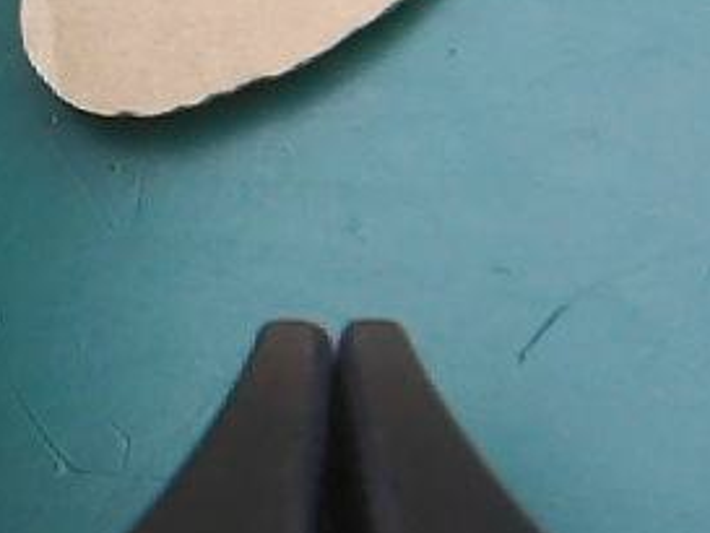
The distance from the camera to pixel <459, 235> is 0.215 meters.
Relative to the camera, pixel <110, 191> sits at a depth of 0.219 meters.
Taking depth into account, pixel <128, 313> and pixel <110, 191> are 0.021 meters apart.
The estimated depth of pixel <680, 284> from the camera is 0.212 meters.
The z-distance from the camera to pixel <461, 172> is 0.217 meters.
